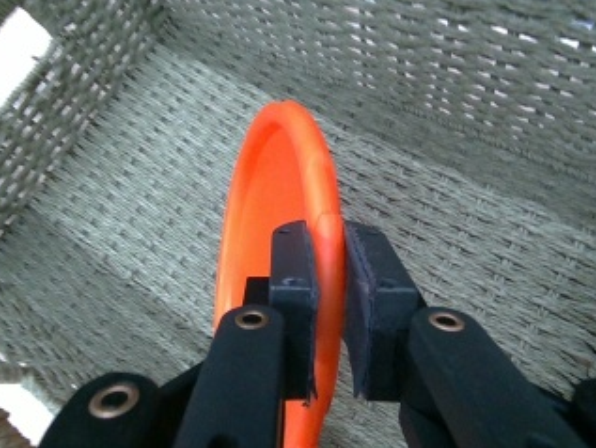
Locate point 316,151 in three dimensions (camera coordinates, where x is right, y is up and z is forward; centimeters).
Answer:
(0.5, 1.9, 10.8)

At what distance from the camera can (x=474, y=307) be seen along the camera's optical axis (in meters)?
0.23

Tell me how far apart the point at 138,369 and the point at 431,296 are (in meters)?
0.18

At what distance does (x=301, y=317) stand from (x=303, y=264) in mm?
11

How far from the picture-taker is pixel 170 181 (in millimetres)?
294

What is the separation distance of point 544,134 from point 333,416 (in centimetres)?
19.3

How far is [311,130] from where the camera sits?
0.388ft

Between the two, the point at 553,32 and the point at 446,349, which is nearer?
the point at 446,349

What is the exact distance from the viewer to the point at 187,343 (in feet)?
0.84

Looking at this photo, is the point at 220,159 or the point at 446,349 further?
the point at 220,159

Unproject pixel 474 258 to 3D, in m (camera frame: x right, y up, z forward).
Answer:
(0.101, -0.020, 0.237)

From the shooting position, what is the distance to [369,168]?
26.7cm

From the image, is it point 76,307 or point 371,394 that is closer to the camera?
point 371,394

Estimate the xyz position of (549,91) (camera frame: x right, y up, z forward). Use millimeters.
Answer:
(121, 64, 200)

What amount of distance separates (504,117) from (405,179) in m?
0.06

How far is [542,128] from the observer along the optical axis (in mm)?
224

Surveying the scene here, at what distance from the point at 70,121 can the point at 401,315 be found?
12.42 inches

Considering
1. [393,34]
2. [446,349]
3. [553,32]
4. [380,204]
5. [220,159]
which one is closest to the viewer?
[446,349]

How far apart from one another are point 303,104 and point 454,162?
0.11 metres

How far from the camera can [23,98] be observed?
0.27m

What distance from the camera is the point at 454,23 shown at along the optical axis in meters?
0.20

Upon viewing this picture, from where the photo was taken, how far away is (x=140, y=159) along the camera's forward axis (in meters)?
0.30

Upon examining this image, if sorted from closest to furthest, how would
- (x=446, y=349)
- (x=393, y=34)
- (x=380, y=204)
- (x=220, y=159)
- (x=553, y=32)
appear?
1. (x=446, y=349)
2. (x=553, y=32)
3. (x=393, y=34)
4. (x=380, y=204)
5. (x=220, y=159)
